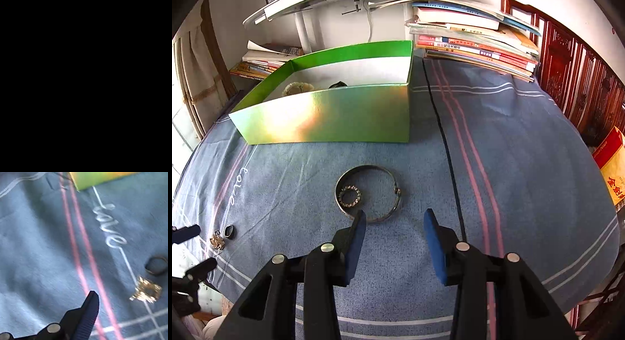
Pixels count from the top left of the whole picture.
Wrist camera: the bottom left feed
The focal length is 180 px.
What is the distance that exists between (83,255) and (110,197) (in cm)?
8.9

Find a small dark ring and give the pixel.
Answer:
(157, 264)

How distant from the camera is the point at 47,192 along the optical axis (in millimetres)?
283

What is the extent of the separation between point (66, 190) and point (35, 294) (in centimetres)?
16.1

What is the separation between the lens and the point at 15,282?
207 millimetres

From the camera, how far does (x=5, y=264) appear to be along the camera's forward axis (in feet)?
0.758

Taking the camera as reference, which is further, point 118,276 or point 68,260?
point 68,260

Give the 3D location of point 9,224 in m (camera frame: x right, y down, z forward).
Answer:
(-0.128, -0.048, 0.277)

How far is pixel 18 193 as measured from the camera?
0.315 m

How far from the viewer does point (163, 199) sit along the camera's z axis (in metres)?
0.188

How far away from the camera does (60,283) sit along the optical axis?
7.10 inches

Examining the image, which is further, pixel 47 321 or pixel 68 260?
pixel 68 260

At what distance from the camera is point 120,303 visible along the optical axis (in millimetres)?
147

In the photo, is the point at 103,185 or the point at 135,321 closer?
the point at 135,321

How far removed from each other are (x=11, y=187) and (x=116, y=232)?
283 mm

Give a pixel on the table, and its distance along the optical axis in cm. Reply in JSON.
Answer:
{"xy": [23, 253], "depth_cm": 22.7}

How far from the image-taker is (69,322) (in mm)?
88

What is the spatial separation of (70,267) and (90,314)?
0.288ft

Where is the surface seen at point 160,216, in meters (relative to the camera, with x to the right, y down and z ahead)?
(0.081, -0.043, 0.177)
